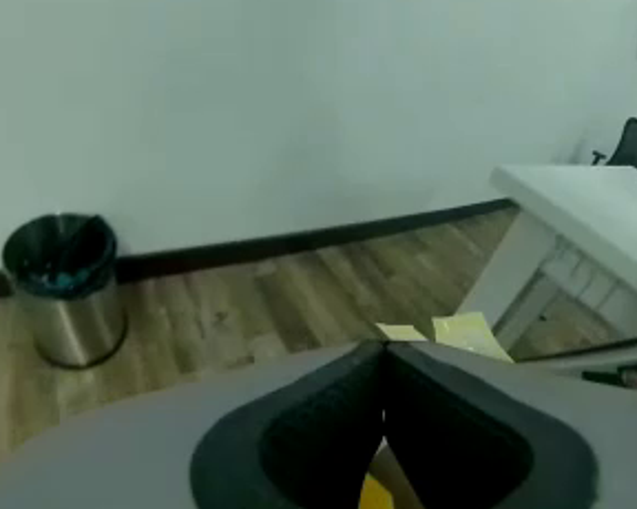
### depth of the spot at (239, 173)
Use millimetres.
about 950 millimetres

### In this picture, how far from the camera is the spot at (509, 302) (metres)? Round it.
about 0.35 metres

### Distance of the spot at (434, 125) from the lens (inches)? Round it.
about 48 inches

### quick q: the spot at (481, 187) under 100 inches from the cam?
yep

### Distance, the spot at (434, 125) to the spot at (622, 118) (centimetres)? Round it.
about 304 centimetres

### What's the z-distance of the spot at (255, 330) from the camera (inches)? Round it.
about 39 inches

